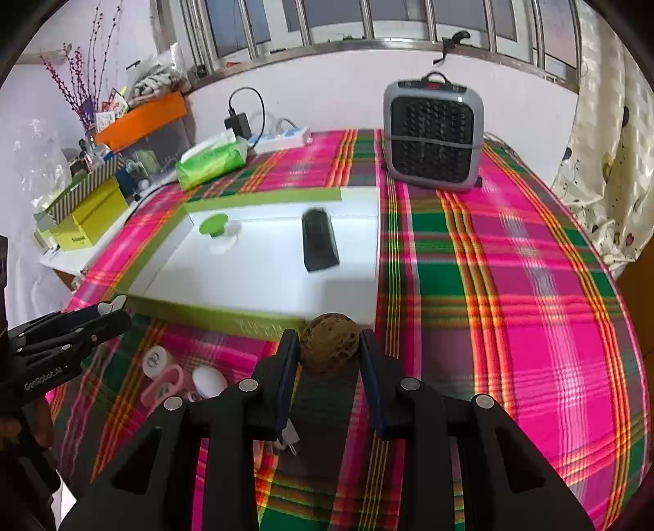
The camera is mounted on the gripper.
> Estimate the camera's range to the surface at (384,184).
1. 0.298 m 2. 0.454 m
1. 0.298 m
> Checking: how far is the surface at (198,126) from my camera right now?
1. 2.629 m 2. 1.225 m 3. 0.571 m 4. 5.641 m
3. 0.571 m
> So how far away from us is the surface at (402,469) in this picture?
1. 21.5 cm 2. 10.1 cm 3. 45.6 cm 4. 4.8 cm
2. 10.1 cm
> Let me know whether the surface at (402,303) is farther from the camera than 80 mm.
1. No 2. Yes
2. Yes
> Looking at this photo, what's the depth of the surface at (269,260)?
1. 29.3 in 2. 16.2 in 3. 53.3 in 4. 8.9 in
4. 8.9 in
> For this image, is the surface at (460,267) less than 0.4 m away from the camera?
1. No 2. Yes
2. Yes
